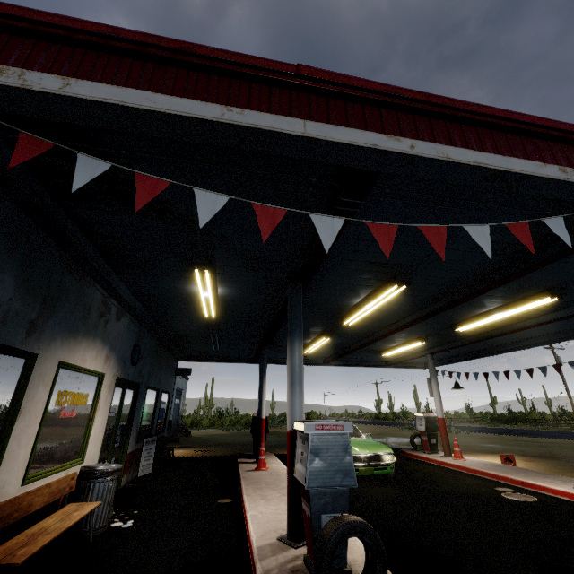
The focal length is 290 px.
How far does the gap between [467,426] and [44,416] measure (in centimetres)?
4097

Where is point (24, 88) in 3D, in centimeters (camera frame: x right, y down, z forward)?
(-189, -143, 206)

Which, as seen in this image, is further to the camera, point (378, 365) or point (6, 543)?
point (378, 365)

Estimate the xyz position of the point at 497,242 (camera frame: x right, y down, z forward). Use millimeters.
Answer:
(3306, -698, 4512)

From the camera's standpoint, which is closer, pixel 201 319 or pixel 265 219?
pixel 265 219

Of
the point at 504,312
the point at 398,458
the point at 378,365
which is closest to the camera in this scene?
the point at 504,312

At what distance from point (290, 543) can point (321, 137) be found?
494 cm

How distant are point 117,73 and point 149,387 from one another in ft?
29.4

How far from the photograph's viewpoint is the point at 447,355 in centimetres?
1401

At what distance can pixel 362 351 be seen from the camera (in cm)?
1300

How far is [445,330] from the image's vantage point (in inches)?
376

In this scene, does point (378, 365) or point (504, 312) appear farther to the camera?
point (378, 365)

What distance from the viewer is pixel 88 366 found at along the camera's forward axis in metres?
5.20

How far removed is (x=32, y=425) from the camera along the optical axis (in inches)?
151

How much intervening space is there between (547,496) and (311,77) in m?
9.99

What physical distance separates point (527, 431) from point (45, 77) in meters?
32.6

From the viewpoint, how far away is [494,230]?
4.21m

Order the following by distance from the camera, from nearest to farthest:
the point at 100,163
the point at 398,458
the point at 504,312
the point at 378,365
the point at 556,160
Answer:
the point at 100,163 → the point at 556,160 → the point at 504,312 → the point at 398,458 → the point at 378,365

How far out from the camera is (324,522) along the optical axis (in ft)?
10.8

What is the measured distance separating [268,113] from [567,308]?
909cm

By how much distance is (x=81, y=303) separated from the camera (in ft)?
15.7

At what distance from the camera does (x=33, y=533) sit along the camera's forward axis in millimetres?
3508

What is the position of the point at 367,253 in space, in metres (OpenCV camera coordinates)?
(1.35, -0.57, 4.84)
